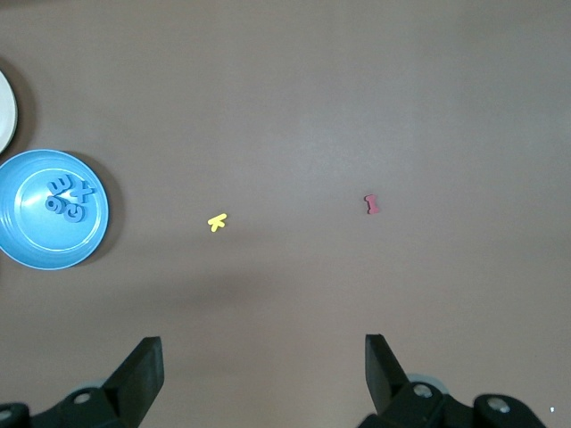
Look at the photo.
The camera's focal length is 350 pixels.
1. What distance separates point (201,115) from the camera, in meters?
0.575 m.
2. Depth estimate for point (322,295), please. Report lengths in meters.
0.610 m.
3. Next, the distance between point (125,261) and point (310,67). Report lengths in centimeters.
45.6 cm.
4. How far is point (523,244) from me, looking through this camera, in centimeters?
61.2 cm.
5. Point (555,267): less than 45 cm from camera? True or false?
False.
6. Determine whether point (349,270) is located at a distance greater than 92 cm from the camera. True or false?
False.
